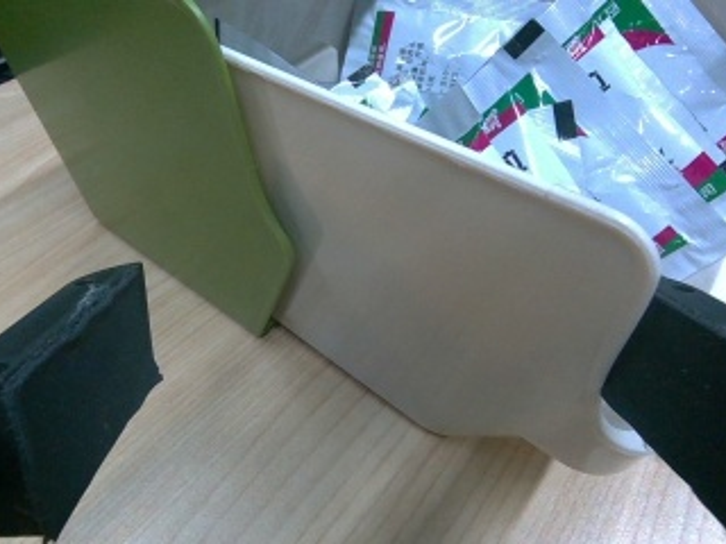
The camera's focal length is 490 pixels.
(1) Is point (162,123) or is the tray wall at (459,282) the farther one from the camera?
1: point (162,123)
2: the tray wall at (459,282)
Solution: 1
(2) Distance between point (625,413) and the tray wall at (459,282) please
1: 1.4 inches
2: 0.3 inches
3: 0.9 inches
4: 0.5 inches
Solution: 1
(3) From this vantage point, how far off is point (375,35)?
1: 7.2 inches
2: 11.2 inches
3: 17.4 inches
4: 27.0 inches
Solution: 1
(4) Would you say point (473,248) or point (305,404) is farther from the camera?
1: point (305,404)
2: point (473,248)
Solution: 1
